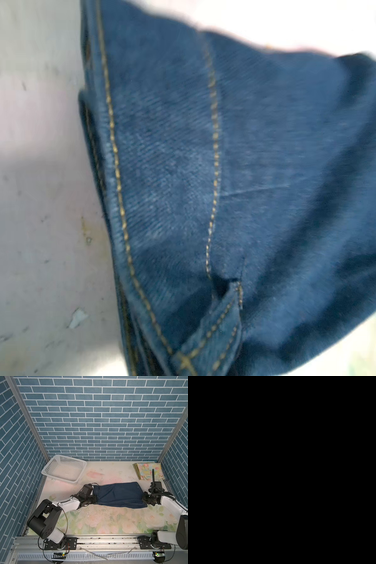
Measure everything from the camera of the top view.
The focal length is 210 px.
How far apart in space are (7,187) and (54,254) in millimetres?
33

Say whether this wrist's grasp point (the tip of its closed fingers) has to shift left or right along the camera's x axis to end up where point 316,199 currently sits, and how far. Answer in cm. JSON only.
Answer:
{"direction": "right", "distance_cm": 7.7}

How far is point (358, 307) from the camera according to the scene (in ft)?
0.544

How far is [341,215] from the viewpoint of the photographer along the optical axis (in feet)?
0.436

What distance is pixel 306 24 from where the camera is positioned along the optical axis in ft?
0.645

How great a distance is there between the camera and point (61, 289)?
9.8 centimetres

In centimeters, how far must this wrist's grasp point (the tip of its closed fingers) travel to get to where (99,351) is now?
5.3

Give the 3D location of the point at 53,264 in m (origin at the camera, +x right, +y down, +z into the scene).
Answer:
(-0.061, 0.033, 0.098)

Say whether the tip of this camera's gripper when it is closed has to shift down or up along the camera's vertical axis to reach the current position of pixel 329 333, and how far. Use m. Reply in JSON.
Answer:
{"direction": "down", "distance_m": 0.050}

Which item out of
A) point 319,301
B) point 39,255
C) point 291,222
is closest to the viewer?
point 39,255

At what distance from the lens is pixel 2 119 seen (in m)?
0.097

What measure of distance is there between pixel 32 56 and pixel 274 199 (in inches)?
5.19

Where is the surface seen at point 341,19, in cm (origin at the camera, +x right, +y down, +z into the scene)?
(16.4, -16.7, 22.7)

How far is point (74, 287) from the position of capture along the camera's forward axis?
10.0 centimetres

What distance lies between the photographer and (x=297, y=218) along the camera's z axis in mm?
122

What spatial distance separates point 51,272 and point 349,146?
198mm

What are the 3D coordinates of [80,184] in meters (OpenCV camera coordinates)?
(-0.052, -0.001, 0.105)

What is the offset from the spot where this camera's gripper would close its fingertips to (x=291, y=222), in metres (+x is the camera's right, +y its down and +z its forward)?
(0.057, -0.038, 0.030)

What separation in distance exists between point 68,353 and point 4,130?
9.8 centimetres

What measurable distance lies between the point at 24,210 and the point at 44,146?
1.09 inches

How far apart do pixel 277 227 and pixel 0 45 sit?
0.502ft

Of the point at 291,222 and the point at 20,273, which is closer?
the point at 20,273

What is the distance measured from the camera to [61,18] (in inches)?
4.28

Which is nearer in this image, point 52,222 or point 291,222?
point 52,222

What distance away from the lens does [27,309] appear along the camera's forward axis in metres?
0.093

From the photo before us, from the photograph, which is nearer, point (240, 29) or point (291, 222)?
point (291, 222)

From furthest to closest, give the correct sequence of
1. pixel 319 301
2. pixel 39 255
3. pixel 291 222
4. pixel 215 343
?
pixel 319 301, pixel 291 222, pixel 39 255, pixel 215 343
